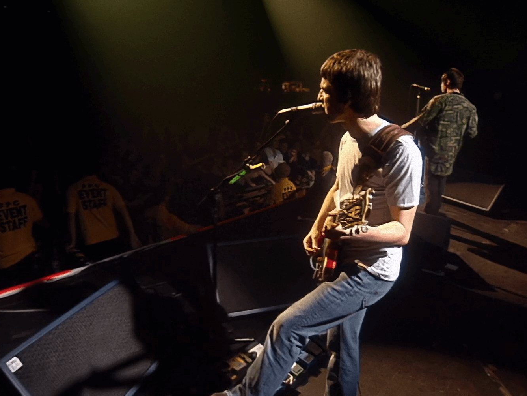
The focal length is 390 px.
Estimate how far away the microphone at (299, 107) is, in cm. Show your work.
Edge pixels: (277, 113), (322, 104)
Actual span across the view ~ 22.4 cm
Span in the image = sqrt((322 - 277)**2 + (113 - 104)**2) = 46 px
Depth = focal length * actual span / span in the image = 390 * 22.4 / 46 = 189.9 cm
